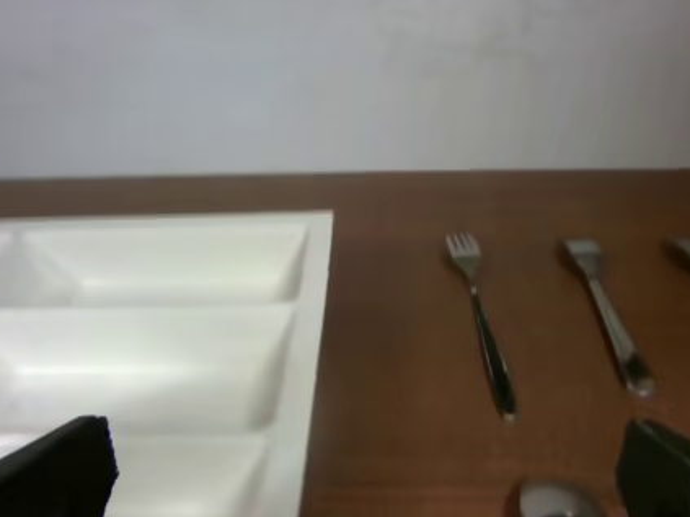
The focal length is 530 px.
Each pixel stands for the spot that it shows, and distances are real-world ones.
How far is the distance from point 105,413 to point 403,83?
0.424m

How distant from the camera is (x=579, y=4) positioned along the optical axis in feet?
1.671

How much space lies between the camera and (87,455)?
0.292 ft

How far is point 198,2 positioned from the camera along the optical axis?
0.534 m

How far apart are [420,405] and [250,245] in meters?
0.193

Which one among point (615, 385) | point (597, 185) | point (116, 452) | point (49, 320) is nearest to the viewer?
point (116, 452)

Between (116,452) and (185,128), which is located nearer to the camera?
(116,452)

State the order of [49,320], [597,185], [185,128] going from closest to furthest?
[49,320] < [597,185] < [185,128]

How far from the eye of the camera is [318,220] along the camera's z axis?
43.3 centimetres

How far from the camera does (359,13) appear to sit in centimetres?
53.0

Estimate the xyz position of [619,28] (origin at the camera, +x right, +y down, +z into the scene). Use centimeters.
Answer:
(27.8, -23.3, 51.9)

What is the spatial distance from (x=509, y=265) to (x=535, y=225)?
77 mm

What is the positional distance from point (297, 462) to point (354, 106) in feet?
1.401

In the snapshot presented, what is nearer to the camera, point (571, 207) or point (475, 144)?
point (571, 207)

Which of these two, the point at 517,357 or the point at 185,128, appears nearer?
the point at 517,357

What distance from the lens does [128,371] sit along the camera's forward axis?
374mm

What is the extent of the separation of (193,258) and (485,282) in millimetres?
245

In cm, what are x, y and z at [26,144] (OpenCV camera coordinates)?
(-37.8, -13.6, 63.5)

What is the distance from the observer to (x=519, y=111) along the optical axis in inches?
22.65

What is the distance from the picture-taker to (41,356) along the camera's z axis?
1.247 feet

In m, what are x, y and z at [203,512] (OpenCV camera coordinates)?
(-0.075, 0.134, 0.283)

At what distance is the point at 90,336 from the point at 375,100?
374 mm

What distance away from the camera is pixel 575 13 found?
51.4 cm
